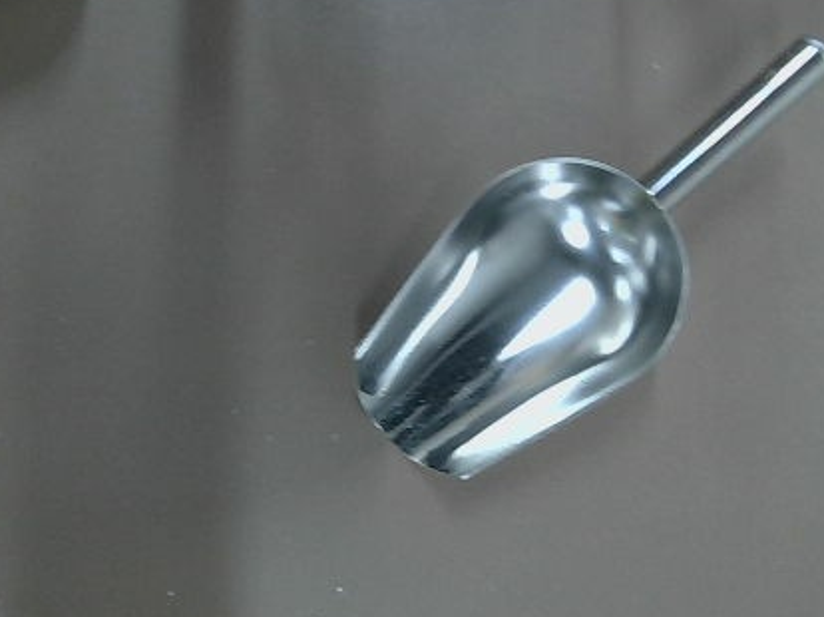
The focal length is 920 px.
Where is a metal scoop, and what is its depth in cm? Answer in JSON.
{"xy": [544, 303], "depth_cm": 37.8}
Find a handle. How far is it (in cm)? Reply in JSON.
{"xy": [809, 60], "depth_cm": 42.9}
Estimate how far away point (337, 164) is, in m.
0.412
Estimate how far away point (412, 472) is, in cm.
39.8
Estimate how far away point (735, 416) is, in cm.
40.8
